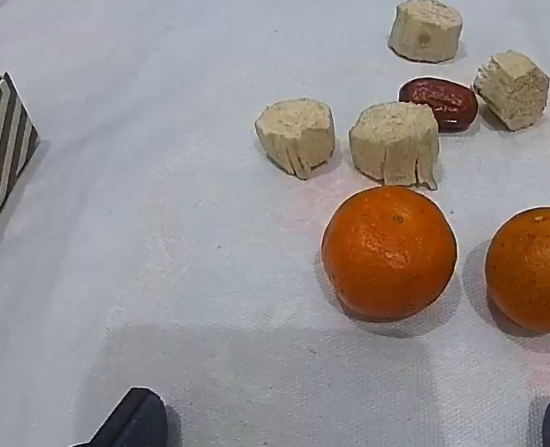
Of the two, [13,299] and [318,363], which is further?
[13,299]

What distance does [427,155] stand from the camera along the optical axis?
14.8cm

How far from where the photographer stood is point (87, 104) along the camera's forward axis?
0.707 feet

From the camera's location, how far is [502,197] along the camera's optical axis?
0.490ft

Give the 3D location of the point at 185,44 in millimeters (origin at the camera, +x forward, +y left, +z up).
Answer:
(239, 48, 92)

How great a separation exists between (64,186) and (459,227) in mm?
145

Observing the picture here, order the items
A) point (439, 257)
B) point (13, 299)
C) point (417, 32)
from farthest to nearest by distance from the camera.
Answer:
point (417, 32), point (13, 299), point (439, 257)

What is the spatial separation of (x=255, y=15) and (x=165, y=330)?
184mm

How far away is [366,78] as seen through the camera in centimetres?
20.0

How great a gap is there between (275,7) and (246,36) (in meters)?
0.034

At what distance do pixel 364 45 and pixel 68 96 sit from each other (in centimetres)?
14.5

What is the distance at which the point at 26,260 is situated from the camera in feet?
0.521

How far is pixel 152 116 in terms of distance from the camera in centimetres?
20.0

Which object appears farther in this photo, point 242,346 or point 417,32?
point 417,32

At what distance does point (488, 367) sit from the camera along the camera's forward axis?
11.4cm

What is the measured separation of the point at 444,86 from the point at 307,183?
0.062m

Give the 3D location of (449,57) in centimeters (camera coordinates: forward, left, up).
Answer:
(20.4, -7.6, 7.7)

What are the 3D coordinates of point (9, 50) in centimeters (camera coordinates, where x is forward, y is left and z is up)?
(28.4, 18.2, 11.8)

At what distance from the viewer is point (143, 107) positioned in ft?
0.676

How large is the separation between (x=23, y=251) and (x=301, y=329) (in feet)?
0.346

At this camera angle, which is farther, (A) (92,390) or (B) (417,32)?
(B) (417,32)

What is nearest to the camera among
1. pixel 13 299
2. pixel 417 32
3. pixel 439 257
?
pixel 439 257

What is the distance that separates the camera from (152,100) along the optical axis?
0.208 m
